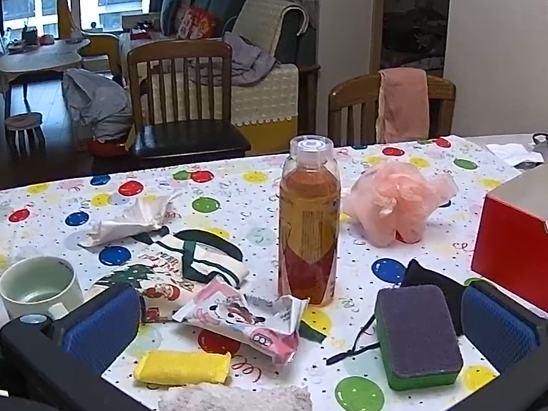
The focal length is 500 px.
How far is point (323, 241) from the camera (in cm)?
50.6
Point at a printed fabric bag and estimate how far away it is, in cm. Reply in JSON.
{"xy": [187, 257], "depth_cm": 56.9}
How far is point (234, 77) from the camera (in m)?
2.137
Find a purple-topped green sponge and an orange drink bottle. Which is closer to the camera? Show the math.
Purple-topped green sponge: at (417, 337), depth ≈ 43.9 cm
Orange drink bottle: at (309, 220), depth ≈ 49.4 cm
Compare the depths: 43.9 < 49.4
Closer to the camera: purple-topped green sponge
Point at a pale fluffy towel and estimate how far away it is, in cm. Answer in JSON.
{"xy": [237, 407], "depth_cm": 36.6}
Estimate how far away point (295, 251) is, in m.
0.510
